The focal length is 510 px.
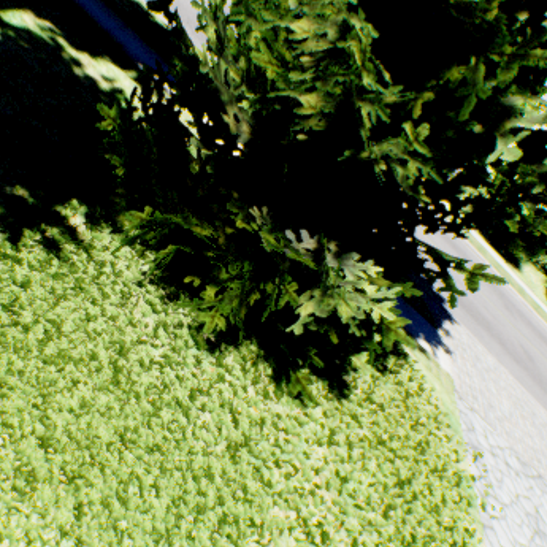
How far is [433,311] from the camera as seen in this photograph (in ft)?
43.0

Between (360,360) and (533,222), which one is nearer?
(360,360)

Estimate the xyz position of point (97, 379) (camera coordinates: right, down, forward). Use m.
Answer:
(-1.57, 0.94, 4.26)

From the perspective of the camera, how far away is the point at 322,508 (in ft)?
18.6

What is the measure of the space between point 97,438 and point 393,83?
397 centimetres

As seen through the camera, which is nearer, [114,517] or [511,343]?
[114,517]

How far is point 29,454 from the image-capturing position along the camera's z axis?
3433mm

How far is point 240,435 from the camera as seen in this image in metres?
5.26

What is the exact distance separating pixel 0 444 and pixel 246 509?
2.42 meters

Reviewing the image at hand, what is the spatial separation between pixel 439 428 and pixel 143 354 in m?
6.15

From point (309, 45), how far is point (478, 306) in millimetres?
14014

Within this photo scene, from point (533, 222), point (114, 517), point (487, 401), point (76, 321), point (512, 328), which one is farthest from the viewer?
point (533, 222)

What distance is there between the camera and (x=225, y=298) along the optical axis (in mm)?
5332

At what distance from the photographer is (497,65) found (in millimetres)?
4820

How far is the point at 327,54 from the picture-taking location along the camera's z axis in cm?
492

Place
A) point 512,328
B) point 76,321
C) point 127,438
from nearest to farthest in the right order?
point 127,438
point 76,321
point 512,328

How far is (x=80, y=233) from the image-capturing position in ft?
17.4

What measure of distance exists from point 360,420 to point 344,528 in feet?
6.11

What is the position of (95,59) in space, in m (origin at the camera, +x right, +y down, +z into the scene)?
(-2.99, -3.55, 8.10)

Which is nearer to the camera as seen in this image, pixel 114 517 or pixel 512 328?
pixel 114 517

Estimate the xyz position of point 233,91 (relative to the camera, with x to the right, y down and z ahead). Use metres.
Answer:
(-0.42, -1.74, 4.88)

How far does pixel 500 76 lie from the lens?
3.68 meters

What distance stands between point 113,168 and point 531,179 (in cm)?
2230
